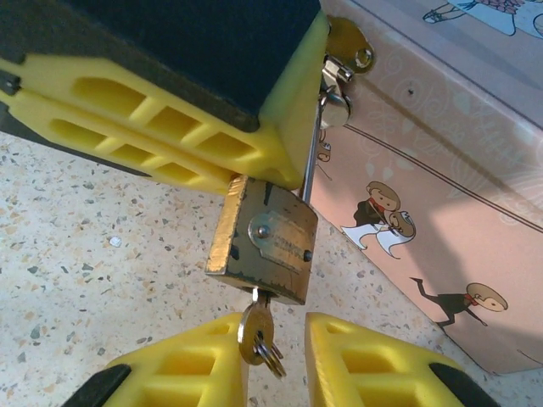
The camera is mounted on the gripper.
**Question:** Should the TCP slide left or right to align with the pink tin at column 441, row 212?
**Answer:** Aligning the TCP with the pink tin at column 441, row 212 requires a shift to the right.

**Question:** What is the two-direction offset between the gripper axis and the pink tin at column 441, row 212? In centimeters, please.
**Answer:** To line the gripper up with the pink tin at column 441, row 212 in its own frame, it should move 5.4 centimeters to the right and 2.2 centimeters up.

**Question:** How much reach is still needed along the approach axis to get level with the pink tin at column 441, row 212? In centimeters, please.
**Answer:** Along the tool axis, the pink tin at column 441, row 212 sits beyond the tool tip by 2.9 centimeters.

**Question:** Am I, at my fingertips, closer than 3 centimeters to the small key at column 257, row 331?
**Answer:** yes

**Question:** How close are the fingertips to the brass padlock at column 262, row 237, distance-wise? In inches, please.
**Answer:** From the fingertips, the distance to the brass padlock at column 262, row 237 comes to 1.3 inches.

